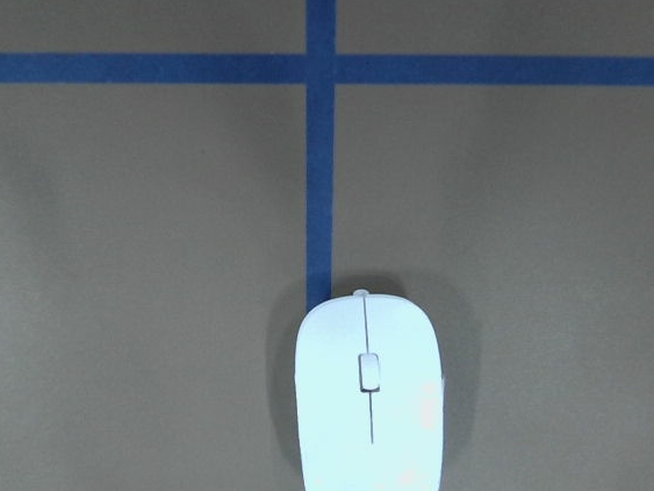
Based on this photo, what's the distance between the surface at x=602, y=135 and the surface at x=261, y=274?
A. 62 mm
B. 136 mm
B.
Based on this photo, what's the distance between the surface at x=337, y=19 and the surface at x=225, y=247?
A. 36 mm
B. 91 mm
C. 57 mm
B.
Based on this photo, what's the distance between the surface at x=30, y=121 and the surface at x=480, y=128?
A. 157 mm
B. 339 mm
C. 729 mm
A.
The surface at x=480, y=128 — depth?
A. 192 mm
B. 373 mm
A.
